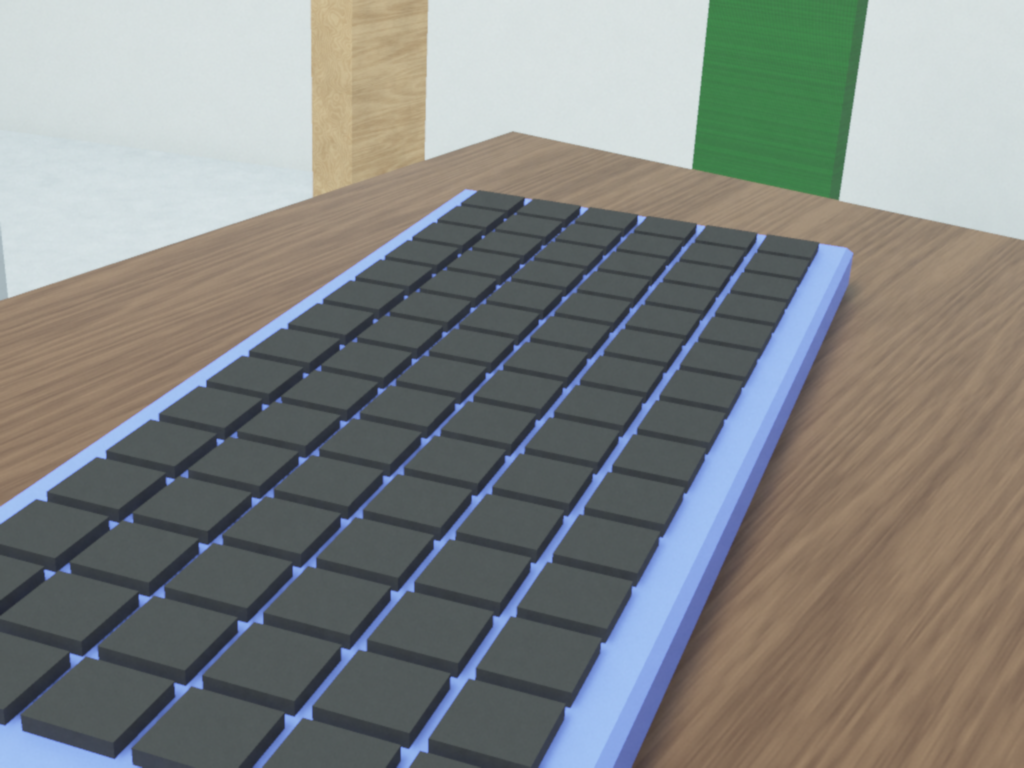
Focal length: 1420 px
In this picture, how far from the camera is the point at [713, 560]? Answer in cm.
27.2
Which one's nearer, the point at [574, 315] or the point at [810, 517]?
point at [810, 517]
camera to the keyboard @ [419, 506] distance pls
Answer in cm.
27.0
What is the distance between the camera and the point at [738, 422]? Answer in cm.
31.8
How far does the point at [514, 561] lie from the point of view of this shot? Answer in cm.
25.4
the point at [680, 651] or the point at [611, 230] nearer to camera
point at [680, 651]
